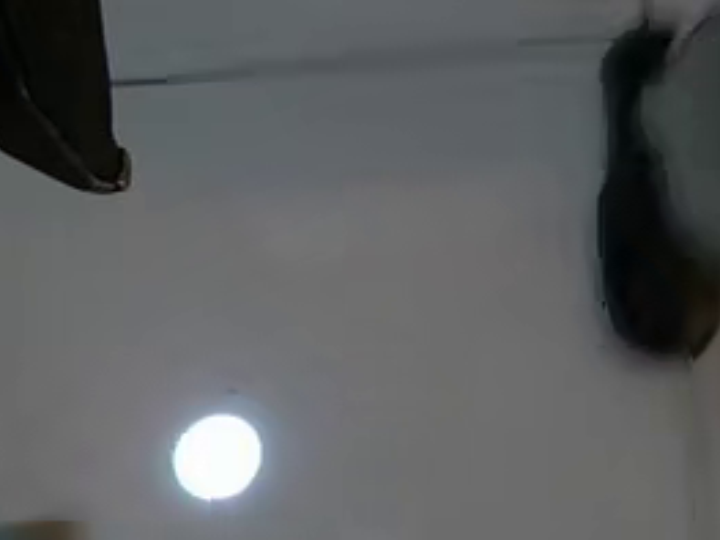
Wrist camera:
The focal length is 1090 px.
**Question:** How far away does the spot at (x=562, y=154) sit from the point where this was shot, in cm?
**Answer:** About 64.1cm

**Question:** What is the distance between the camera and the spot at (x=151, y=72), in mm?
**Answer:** About 652mm

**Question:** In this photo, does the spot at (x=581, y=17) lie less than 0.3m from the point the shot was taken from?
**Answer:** No

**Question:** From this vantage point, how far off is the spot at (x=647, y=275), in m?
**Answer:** About 0.573m

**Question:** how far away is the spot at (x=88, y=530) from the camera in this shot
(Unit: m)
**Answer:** About 0.615m

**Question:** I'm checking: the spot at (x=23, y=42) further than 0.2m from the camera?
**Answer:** No

